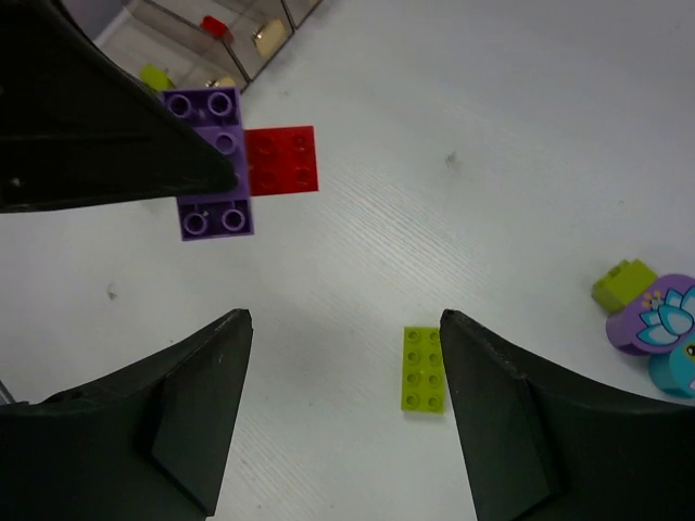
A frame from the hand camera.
the lime brick at [424, 369] left or right of hand = right
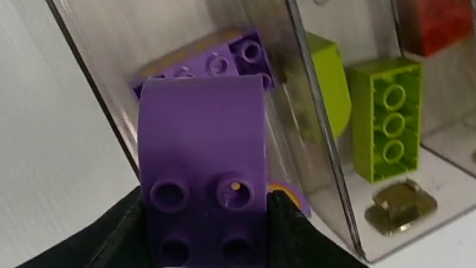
the end bin at [113, 3] left or right of hand = left
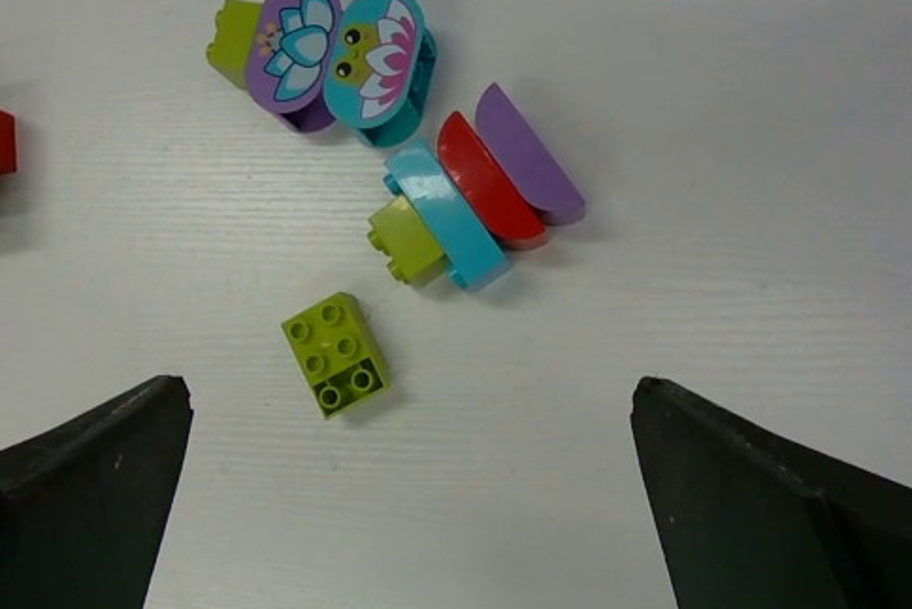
the lone lime lego at [336, 353] left or right of hand = left
